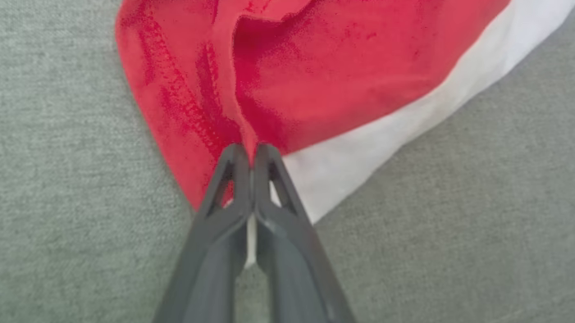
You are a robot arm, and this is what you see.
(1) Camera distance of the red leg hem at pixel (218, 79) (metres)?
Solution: ~0.122 metres.
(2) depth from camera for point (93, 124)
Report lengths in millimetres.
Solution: ~105 millimetres.
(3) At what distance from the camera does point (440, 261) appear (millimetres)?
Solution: ~134 millimetres.
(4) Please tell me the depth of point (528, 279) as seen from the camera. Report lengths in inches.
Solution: ~5.7 inches.
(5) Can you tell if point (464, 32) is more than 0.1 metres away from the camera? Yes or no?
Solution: Yes.
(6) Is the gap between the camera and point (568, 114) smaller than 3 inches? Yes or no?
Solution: No.
